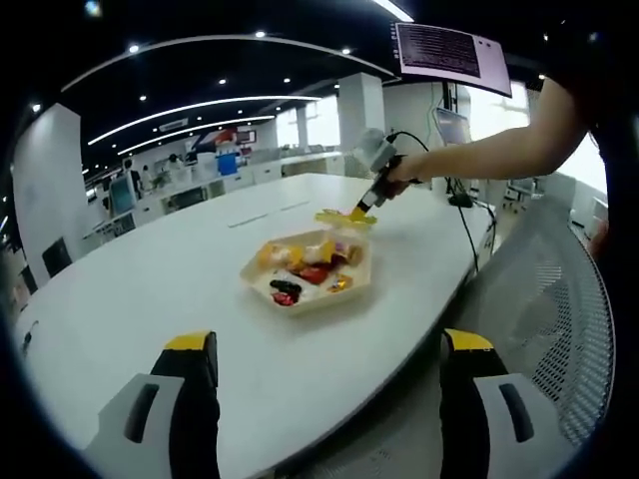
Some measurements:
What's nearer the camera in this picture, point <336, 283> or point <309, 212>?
point <336, 283>
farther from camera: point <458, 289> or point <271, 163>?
point <271, 163>
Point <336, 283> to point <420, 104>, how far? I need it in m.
4.97
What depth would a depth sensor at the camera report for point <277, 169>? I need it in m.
2.57
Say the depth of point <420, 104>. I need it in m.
3.59
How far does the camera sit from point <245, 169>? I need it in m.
2.38
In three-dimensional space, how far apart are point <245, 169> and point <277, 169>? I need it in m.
0.42
